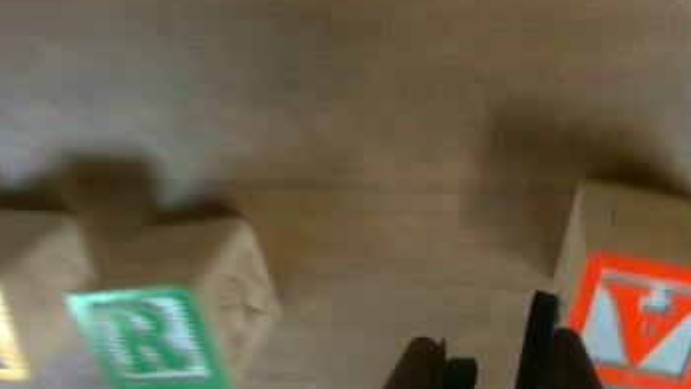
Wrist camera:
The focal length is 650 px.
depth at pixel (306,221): 166 mm
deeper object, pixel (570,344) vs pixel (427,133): pixel (427,133)
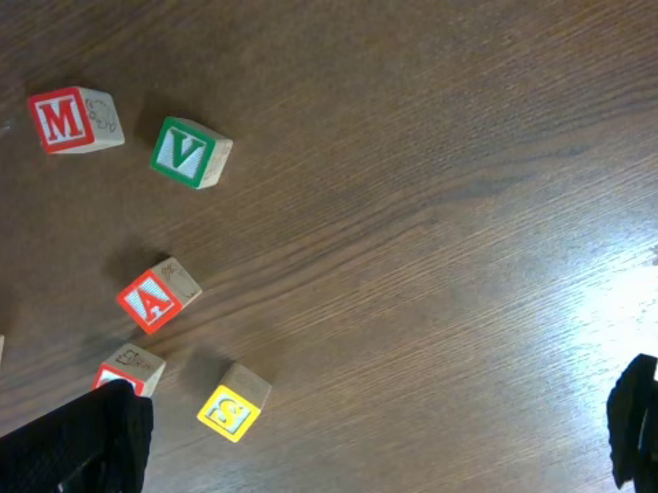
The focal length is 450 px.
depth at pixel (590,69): 242 mm
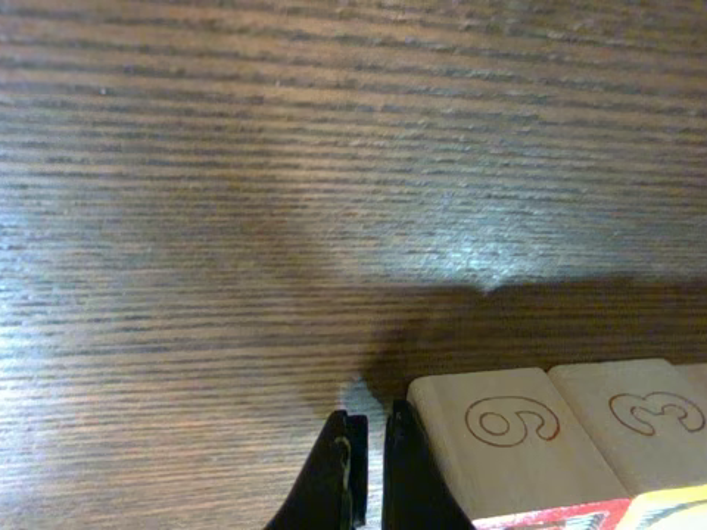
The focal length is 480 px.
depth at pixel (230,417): 95 mm
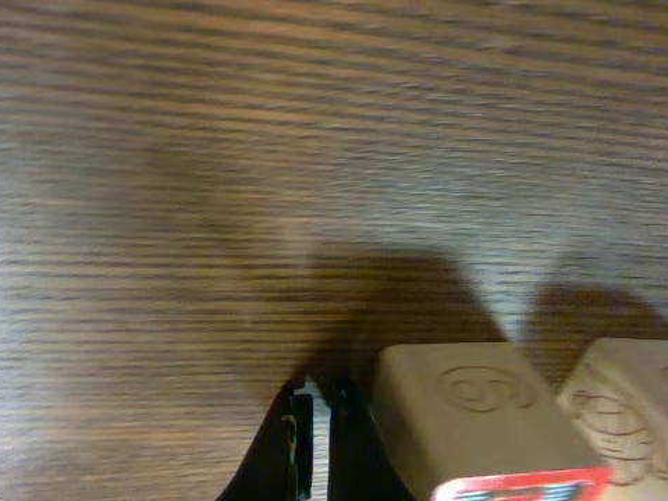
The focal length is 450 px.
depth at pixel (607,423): 94 mm
